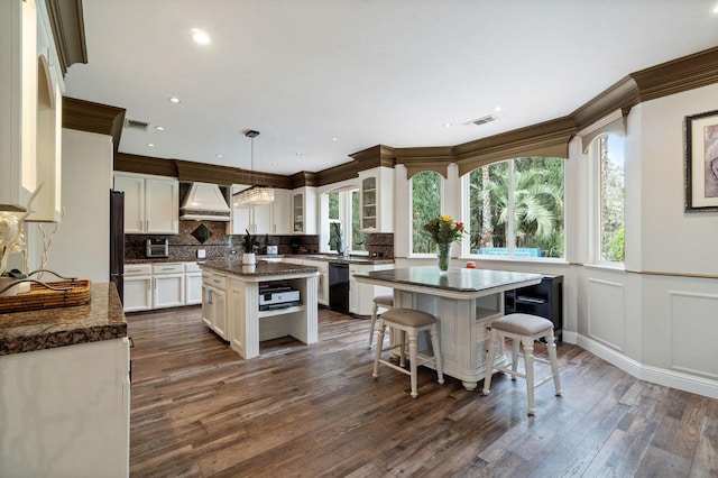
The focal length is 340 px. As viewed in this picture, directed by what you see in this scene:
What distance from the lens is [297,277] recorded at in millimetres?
3805

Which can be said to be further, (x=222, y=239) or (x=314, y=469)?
(x=222, y=239)

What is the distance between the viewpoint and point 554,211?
13.9 feet

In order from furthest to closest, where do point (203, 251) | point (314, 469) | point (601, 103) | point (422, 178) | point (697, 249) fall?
point (203, 251) > point (422, 178) > point (601, 103) > point (697, 249) > point (314, 469)

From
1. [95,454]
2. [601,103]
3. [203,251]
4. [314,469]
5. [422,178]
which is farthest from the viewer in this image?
[203,251]

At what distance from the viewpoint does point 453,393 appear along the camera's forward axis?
2668 millimetres

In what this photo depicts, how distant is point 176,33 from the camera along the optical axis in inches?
91.0

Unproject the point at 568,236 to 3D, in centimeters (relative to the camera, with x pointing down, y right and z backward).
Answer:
(-3, 250, -402)

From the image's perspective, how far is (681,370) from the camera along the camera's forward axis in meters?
2.74

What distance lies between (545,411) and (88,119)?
16.5 ft

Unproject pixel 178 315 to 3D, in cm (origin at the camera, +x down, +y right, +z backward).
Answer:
(122, -285, -534)

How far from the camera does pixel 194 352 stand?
3.63m

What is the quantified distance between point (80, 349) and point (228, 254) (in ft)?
19.7

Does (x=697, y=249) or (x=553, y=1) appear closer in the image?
(x=553, y=1)

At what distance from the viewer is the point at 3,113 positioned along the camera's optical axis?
3.55 feet

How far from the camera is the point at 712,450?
1.95 m

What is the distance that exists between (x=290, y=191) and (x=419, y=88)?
15.9 feet

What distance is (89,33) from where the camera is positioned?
7.58 ft

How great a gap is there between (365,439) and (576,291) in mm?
3150

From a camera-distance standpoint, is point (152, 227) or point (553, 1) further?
point (152, 227)

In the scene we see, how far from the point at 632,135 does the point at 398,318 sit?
2.69 metres

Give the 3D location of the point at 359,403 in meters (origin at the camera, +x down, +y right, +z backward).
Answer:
(1.23, 0.00, -2.51)

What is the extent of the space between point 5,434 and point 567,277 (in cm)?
464
